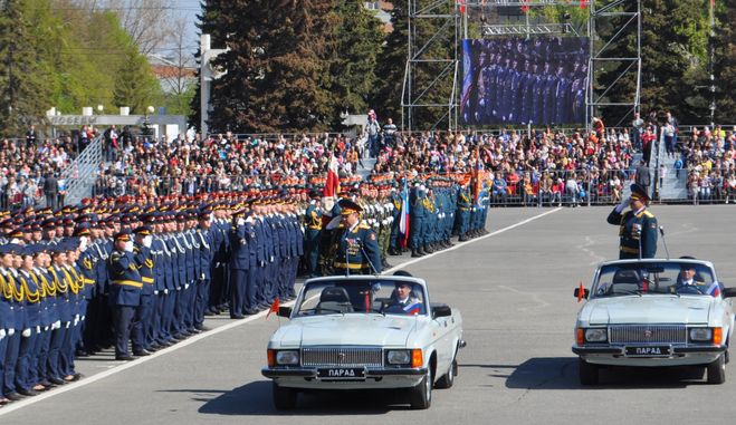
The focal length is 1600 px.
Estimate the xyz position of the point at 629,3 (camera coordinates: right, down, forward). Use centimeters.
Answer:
(1296, -1036, 7950)

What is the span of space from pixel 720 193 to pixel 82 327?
43072mm

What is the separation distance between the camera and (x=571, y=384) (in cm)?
1584

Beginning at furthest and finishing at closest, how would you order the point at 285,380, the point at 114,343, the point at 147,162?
the point at 147,162 → the point at 114,343 → the point at 285,380

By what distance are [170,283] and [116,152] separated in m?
41.5

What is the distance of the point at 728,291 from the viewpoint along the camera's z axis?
16.0 meters

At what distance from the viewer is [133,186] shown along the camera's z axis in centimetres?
5141

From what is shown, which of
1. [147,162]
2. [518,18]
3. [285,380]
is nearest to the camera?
[285,380]

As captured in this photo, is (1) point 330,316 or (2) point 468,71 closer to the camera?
(1) point 330,316

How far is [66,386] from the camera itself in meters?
16.6

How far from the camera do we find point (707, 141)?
61.1 meters

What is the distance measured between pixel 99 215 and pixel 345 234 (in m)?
5.98

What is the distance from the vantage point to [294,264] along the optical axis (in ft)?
85.8

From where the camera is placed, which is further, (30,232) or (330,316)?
(30,232)

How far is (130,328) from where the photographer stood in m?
19.3

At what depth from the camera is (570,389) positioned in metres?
15.4

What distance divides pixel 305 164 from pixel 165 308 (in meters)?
39.9

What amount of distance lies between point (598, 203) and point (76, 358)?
42.9m

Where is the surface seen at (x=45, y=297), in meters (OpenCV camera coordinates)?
(-3.25, 0.85, 16.12)

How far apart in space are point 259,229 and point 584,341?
30.2 feet

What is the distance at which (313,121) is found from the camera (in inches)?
3118

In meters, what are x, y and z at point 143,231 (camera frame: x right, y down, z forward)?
(-2.68, 0.23, 19.14)

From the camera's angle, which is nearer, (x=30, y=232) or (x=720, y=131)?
(x=30, y=232)
